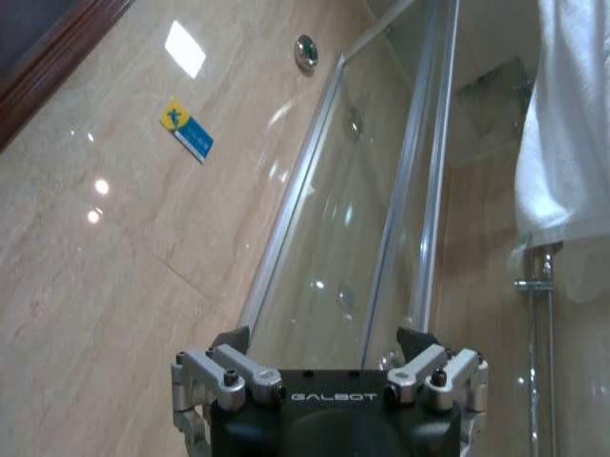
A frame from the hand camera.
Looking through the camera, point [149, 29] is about 722mm away.
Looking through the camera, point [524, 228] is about 487mm away.
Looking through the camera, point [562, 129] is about 489mm away.
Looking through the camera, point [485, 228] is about 1368mm away.
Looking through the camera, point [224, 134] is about 807mm away.
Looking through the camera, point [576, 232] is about 422mm away.
